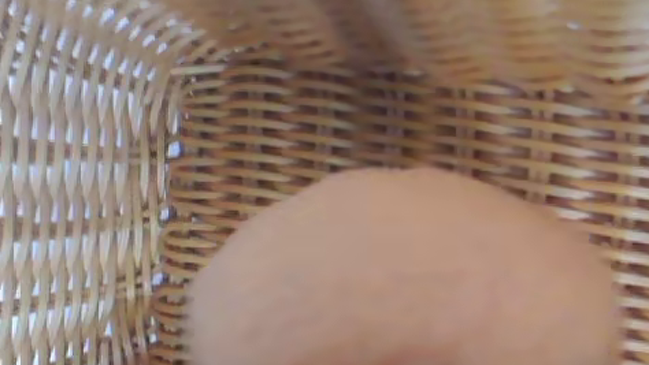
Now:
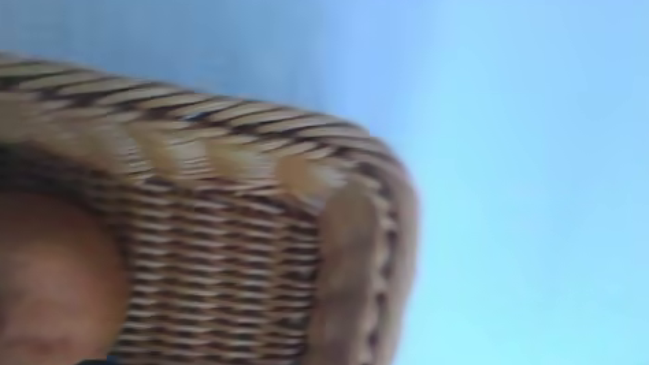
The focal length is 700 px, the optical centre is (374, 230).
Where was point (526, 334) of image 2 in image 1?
out of view
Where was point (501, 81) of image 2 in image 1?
out of view
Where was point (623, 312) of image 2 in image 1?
out of view
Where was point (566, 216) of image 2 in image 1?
out of view
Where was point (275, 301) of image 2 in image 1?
out of view
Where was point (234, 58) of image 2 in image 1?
out of view
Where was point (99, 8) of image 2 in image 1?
out of view
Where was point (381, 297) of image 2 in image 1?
out of view
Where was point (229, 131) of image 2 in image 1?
out of view
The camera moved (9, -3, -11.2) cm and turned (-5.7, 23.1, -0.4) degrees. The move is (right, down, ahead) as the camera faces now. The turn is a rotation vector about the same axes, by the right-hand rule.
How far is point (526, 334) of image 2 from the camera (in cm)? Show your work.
Match in image 1: out of view, so can't triangulate
Estimated depth ≈ 31.0 cm
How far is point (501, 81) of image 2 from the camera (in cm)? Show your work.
Match in image 1: out of view, so can't triangulate
Estimated depth ≈ 30.1 cm
